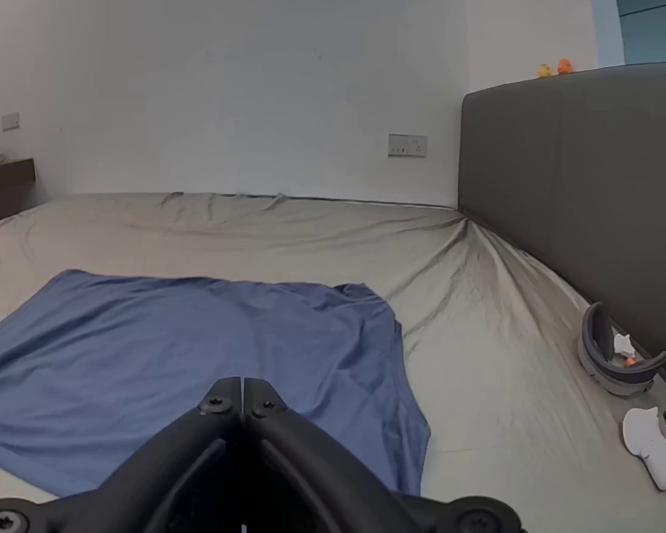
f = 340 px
how far the spot at pixel (99,40) from the spot at pixel (443,355)
I need it in cm. No need to be exact. -> 189
40 cm — is the spot at pixel (443,355) closer than that to the camera? Write 1 for yes and 0 for no. -> 0
Tell me which of the spot at pixel (99,40) and the spot at pixel (489,401) sits nearer to the lens. -> spot at pixel (489,401)
How far does the camera sit from the spot at pixel (538,189)? I need it in cm. No need to be exact. -> 86
Checking: how far is the spot at pixel (74,52) from my camera right now? I need it in cm. No need to be exact. -> 116
I need the actual distance from the spot at pixel (538,189) to the spot at pixel (74,52), not the on-screen one. I need it in cm. No need to be exact. -> 207
From where this photo was taken, how far away is the spot at pixel (9,71)? I need it in cm. No need to be exact. -> 112
Given 140 cm, is the spot at pixel (109,280) nearer the camera than that? Write 1 for yes and 0 for no. -> 1
